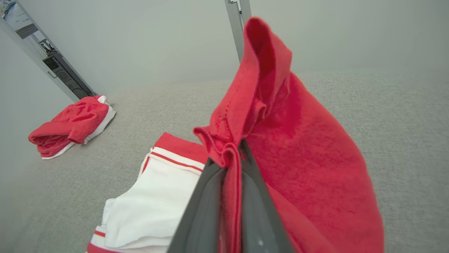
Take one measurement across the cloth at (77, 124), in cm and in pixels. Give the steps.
True span ≈ 18.3 cm
Edges: (39, 152), (107, 103)
Apparent span = sqrt((107 - 39)^2 + (152 - 103)^2) = 84 px
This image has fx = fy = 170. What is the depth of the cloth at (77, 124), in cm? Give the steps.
Depth = focal length * true span / apparent span = 170 * 18.3 / 84 = 37.0 cm
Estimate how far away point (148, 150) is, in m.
0.285
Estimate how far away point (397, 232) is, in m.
0.132
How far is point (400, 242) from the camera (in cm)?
12.7
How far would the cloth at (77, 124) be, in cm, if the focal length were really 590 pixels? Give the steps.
Depth = focal length * true span / apparent span = 590 * 18.3 / 84 = 128.5 cm
